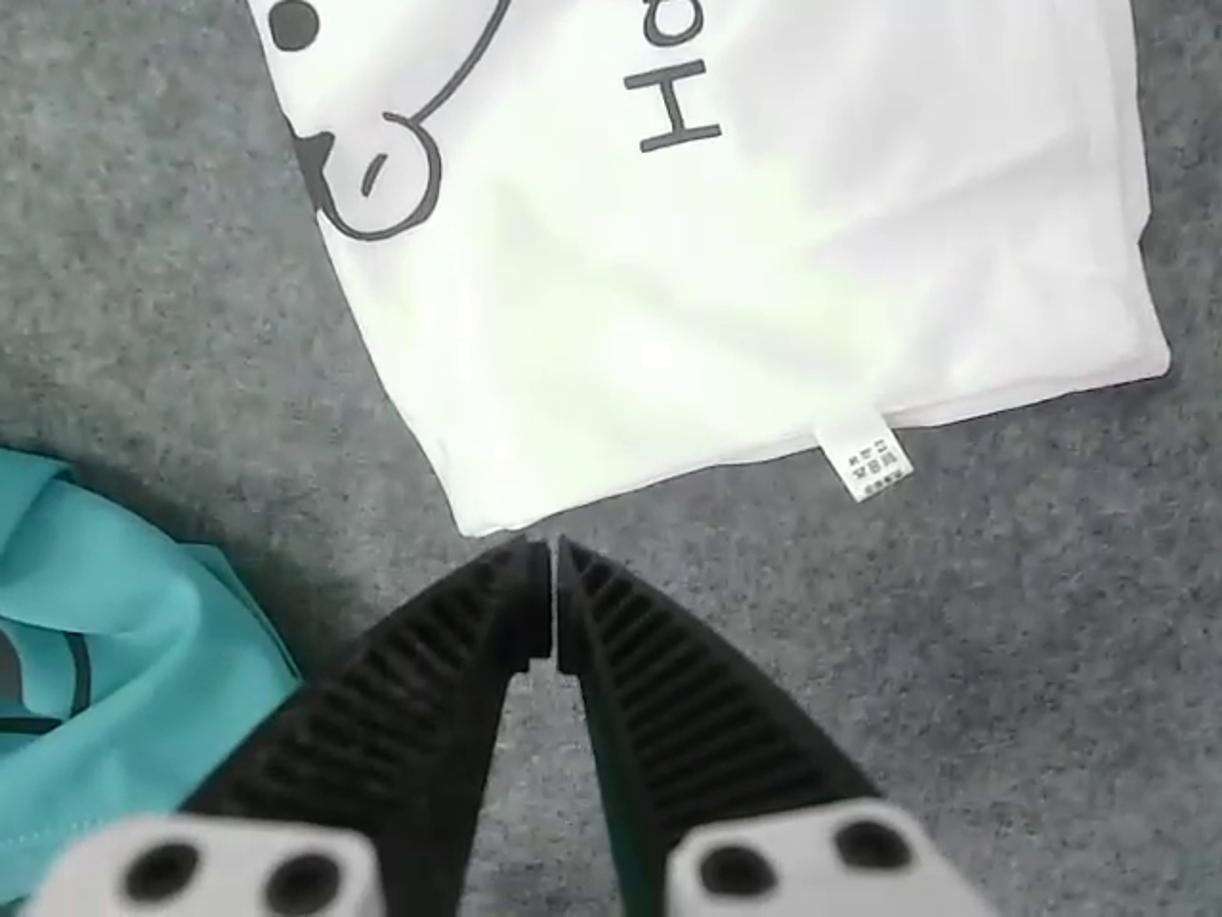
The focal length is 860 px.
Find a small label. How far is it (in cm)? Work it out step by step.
Pixel: (871, 459)
Opposite edges: (840, 411), (884, 487)
Size in pixels = sqrt((884 - 840)^2 + (487 - 411)^2) = 88 px
True size: about 1.8 cm
Distance = focal length * true size / size in pixels = 860 * 1.8 / 88 = 17.6 cm
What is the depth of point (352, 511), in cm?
22.7
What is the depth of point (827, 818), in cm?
7.9
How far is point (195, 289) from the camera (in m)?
0.212
